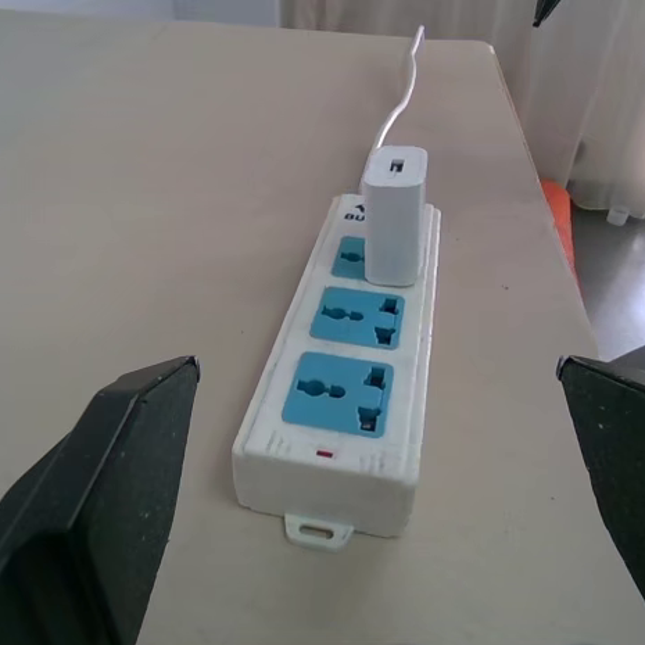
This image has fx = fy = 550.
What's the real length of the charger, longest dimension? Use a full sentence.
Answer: Taking its longest dimension, the charger measures about 58 mm.
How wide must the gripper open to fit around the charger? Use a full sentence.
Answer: Side to side, the width of the charger is about 20 mm.
